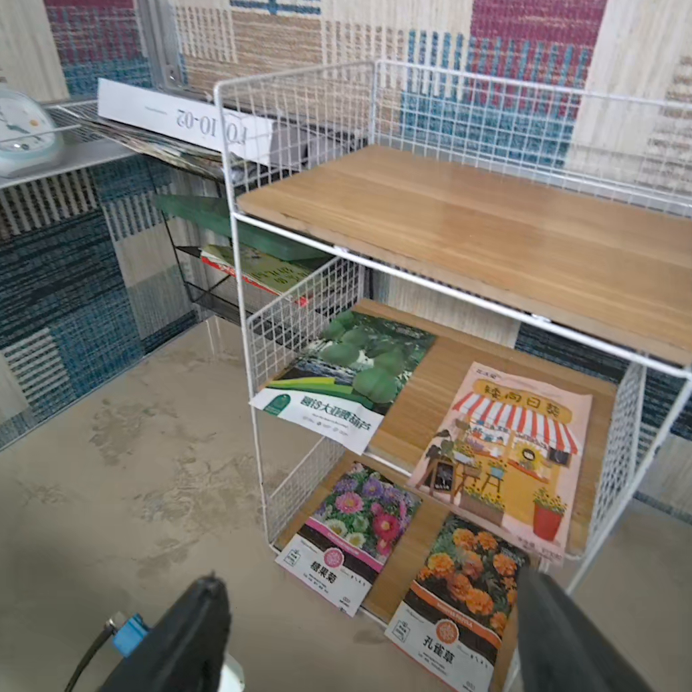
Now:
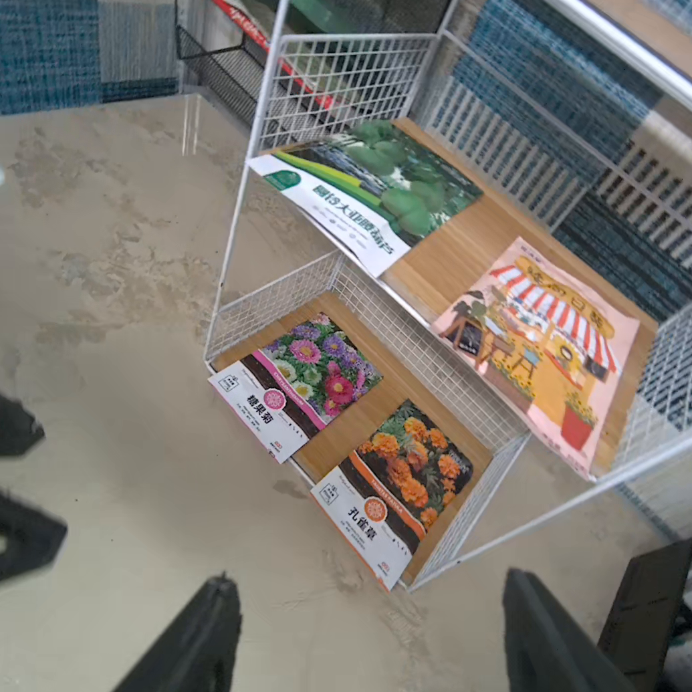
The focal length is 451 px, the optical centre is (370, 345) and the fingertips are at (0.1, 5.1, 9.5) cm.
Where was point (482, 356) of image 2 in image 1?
[455, 489]
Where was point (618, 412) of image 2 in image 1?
[587, 489]
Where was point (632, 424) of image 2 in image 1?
[601, 495]
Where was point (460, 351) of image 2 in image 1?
[437, 491]
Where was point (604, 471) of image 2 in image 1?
[580, 549]
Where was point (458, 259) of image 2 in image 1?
[425, 406]
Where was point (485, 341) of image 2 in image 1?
[456, 473]
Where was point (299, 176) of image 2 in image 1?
[289, 396]
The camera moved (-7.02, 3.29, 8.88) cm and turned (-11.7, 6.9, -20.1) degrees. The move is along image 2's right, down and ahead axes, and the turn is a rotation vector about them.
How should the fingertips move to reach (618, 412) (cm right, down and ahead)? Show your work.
Match in image 1: (587, 489)
Lens distortion: small
Corrected for the turn = (587, 489) rotated by (11.7, -6.9, 20.1) degrees = (474, 440)
Shift in x = 474 - 618 = -144 px
Pixels from centre = 474 - 370 = 104 px
Depth = (focal length * move right - pixels from centre * move ahead) / shift = (451 * (-7.02) - 104 * 8.88) / (-144) = (-3166.02 - 923.52) / (-144) = -4089.54 / (-144) = 28.4 cm
Right of the camera: about 15.6 cm
Down from the camera: about 4.0 cm
From the fingertips = (right, down, depth) - fingertips = (15.6, 4.0, 28.4) - (0.1, 5.1, 9.5) = (15.5, -1.1, 18.9) cm
Would the fingertips close on that exact spot? no
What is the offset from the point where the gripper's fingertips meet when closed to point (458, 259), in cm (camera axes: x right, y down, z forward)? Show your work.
Match in image 1: (425, 406)
Lens distortion: small
Corrected for the turn = (425, 406) rotated by (11.7, -6.9, 20.1) degrees = (363, 321)
Shift in x = 363 - 458 = -95 px
Pixels from centre = 363 - 370 = -7 px
Depth = (focal length * move right - pixels from centre * move ahead) / shift = (451 * (-7.02) - (-7) * 8.88) / (-95) = (-3166.02 - (-62.16)) / (-95) = -3103.86 / (-95) = 32.7 cm
Right of the camera: about 6.4 cm
Down from the camera: about -5.8 cm
From the fingertips = (right, down, depth) - fingertips = (6.4, -5.8, 32.7) - (0.1, 5.1, 9.5) = (6.3, -10.9, 23.2) cm
Would the fingertips close on that exact spot? no
